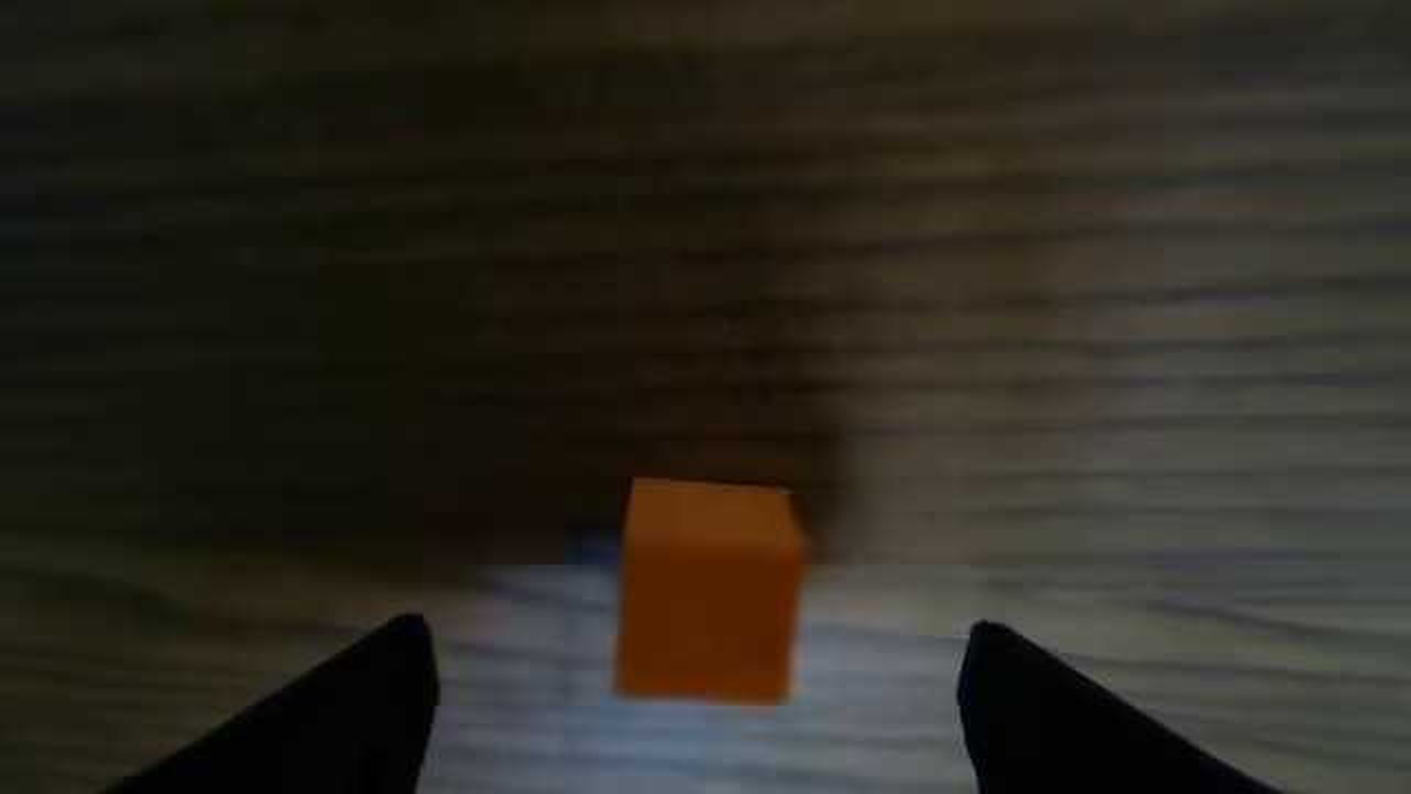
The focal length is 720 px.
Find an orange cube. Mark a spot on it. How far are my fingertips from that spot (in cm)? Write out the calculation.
Where the fingertips would meet: at (691, 663), depth: about 9.6 cm
Orange cube: at (713, 548), depth: about 10.1 cm
Ahead = object depth - fingertip depth = 10.1 - 9.6 = 0.5 cm
Right of the fingertips: about 0.3 cm
Down from the fingertips: about -1.5 cm
Distance = sqrt(ahead^2 + right^2 + down^2) = sqrt(0.5^2 + 0.3^2 + (-1.5)^2) = 1.6 cm
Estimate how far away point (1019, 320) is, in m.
0.121
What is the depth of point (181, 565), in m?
0.126
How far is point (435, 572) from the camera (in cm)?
12.8
